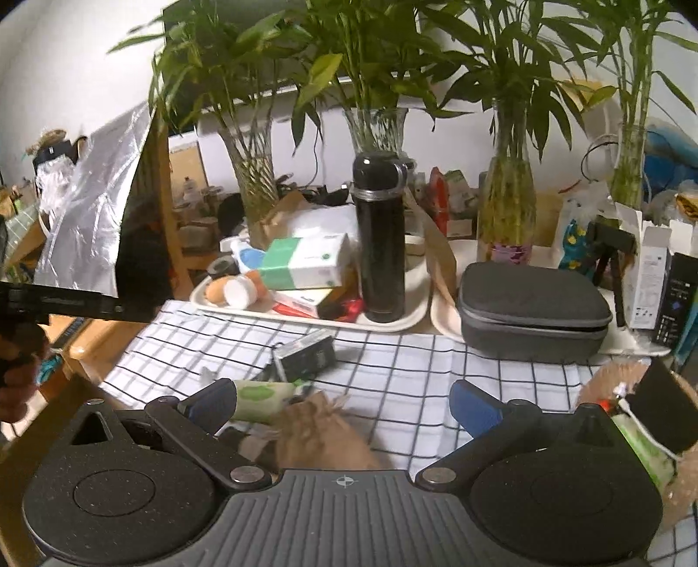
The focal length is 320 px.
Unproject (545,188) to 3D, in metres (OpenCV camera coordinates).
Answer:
(0.622, -0.357, 0.830)

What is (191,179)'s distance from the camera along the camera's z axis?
3.888 feet

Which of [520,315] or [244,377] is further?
[244,377]

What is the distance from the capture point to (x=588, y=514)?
0.115 ft

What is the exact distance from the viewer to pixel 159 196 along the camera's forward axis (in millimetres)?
722

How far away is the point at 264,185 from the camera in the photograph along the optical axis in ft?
1.99

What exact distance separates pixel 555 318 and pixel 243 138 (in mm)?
581

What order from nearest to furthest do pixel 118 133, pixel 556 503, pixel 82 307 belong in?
pixel 556 503
pixel 82 307
pixel 118 133

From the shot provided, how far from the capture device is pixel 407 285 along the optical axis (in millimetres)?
551

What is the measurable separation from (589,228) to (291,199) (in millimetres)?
567

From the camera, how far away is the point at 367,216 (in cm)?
39.8

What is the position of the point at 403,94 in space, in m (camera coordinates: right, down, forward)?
(0.083, -0.299, 0.393)

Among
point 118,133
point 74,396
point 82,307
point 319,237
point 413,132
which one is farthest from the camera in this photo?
point 413,132

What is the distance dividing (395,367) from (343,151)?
871 millimetres

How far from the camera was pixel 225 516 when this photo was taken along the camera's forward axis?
0.04 meters

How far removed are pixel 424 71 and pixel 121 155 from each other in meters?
0.73

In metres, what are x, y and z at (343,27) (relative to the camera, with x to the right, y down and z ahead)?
(-0.002, -0.390, 0.339)

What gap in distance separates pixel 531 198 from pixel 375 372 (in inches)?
14.94

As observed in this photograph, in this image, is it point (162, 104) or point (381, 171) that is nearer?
point (381, 171)

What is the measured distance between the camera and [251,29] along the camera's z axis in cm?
35.0

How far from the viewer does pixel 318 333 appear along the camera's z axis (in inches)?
15.94

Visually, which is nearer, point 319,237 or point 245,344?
point 245,344

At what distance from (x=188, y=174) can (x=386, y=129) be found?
3.709ft
